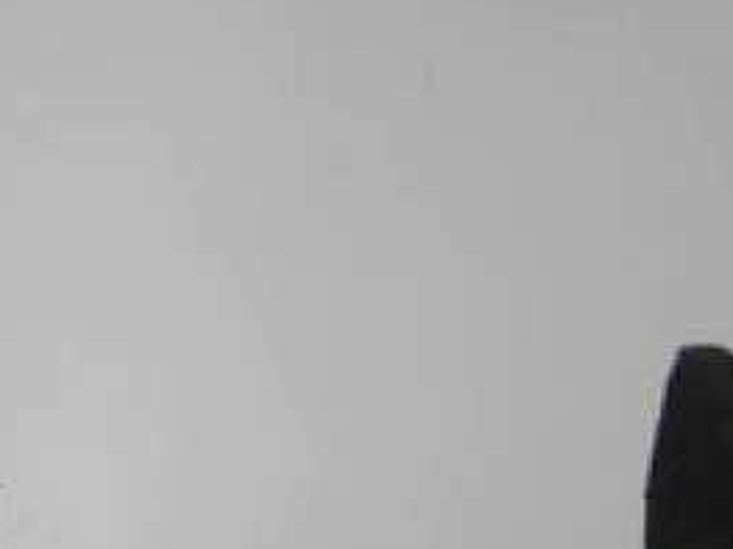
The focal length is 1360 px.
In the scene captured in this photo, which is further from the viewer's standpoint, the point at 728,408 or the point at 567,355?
the point at 567,355

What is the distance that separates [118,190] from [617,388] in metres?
0.157

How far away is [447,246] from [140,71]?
0.118 m

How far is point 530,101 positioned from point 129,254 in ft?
0.447

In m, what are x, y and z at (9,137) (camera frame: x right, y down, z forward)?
(-0.111, -0.043, 0.422)

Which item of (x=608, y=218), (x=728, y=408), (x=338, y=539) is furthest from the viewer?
(x=608, y=218)

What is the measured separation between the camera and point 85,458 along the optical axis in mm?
362

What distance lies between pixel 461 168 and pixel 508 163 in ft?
0.049

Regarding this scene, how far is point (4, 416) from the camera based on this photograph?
36.8 cm

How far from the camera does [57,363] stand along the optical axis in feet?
1.240

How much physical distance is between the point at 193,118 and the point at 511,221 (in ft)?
0.345

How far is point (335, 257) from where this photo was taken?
399 millimetres

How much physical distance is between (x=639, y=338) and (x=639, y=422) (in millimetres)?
26

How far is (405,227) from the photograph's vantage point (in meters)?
0.406

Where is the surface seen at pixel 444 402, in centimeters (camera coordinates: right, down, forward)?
(2.1, 3.5, 37.4)

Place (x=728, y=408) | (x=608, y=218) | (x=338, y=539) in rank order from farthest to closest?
(x=608, y=218) → (x=338, y=539) → (x=728, y=408)

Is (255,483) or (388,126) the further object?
(388,126)

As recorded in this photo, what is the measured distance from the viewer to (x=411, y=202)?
1.350ft

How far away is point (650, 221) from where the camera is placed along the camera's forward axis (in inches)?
16.14

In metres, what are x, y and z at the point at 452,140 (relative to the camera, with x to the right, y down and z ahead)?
(0.027, -0.042, 0.425)

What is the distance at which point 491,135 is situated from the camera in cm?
42.7

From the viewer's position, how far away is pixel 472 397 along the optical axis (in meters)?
0.375

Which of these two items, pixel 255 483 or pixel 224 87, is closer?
pixel 255 483
